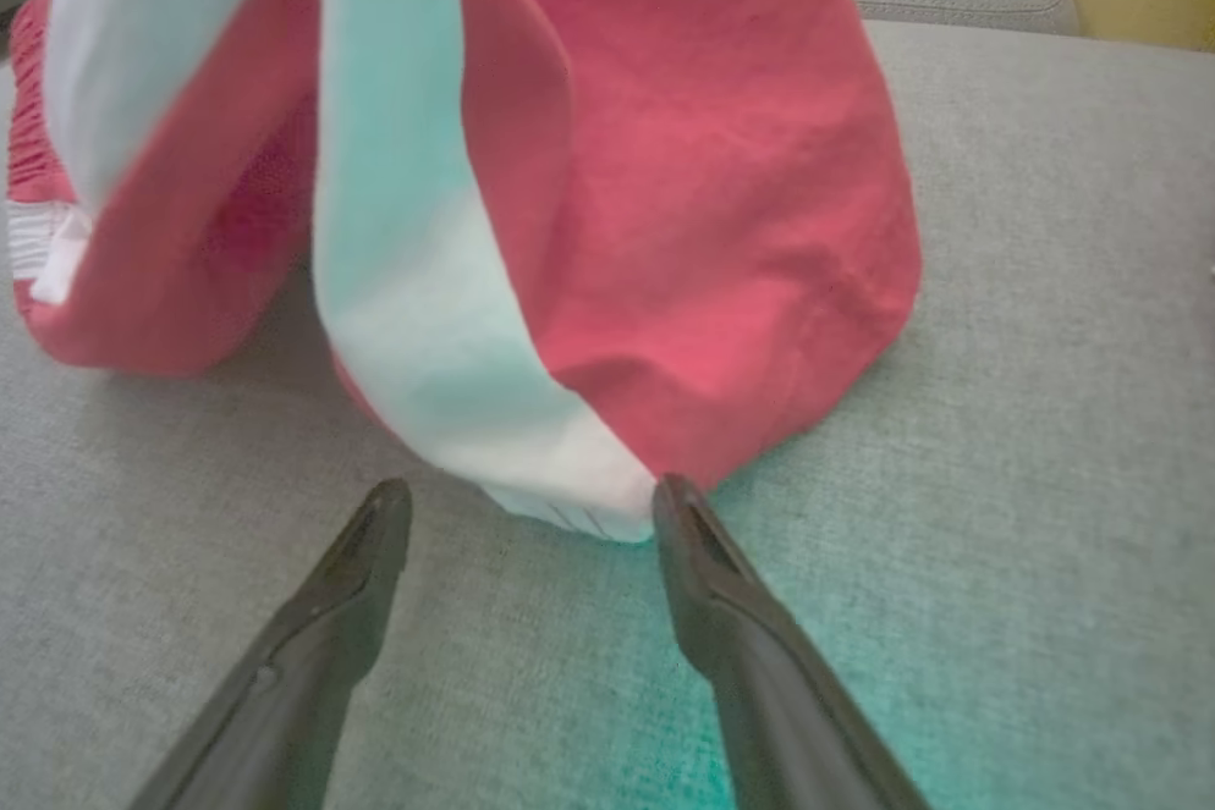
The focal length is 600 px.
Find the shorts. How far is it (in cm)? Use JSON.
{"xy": [719, 203], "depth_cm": 11.9}
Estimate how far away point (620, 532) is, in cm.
11.4
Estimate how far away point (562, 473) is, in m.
0.107
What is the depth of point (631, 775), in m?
0.100
